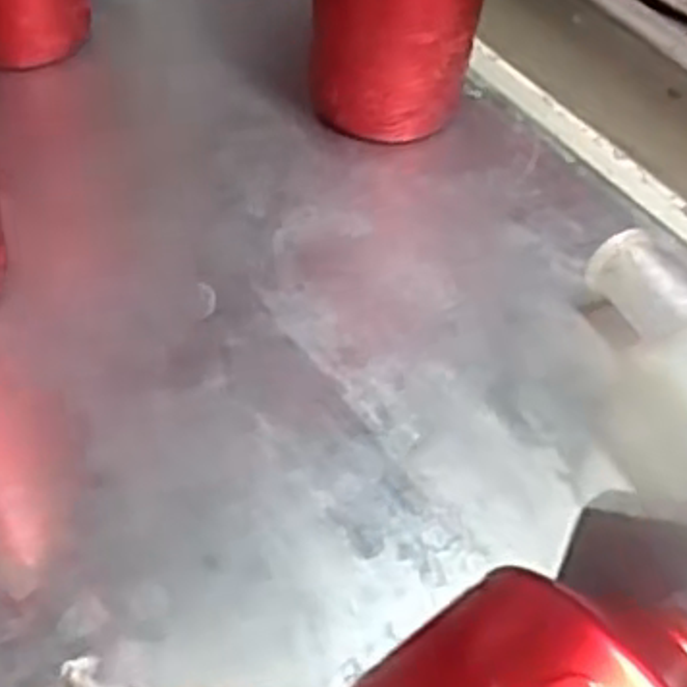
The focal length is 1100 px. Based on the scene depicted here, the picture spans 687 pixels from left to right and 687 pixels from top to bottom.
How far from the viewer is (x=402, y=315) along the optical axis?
0.469m

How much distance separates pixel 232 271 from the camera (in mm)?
480

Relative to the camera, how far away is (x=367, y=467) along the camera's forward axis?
417 millimetres

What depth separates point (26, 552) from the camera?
0.387m

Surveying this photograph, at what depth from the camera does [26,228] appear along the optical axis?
501 mm

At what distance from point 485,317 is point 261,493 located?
0.133m

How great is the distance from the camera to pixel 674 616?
0.246 m

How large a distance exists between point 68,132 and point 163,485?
222 millimetres

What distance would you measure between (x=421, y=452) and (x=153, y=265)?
0.493 feet

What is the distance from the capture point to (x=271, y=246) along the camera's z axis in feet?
1.613

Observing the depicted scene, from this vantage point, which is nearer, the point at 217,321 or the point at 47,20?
the point at 217,321

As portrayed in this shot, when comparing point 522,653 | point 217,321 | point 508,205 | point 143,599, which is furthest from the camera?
point 508,205

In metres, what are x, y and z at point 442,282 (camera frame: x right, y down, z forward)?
(0.044, -0.027, 0.485)

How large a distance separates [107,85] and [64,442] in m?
0.233

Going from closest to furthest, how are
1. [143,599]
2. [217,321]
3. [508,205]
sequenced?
[143,599], [217,321], [508,205]

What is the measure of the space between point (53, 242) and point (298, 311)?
0.120m

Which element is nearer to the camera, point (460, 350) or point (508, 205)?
point (460, 350)

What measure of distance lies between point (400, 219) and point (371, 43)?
0.087 m

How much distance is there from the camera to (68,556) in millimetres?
387

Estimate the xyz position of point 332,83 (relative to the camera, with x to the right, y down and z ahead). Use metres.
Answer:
(-0.005, -0.129, 0.536)

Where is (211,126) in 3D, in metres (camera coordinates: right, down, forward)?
(-0.066, -0.109, 0.543)

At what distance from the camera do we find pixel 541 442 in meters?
0.437

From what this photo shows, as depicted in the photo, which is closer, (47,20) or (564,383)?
(564,383)
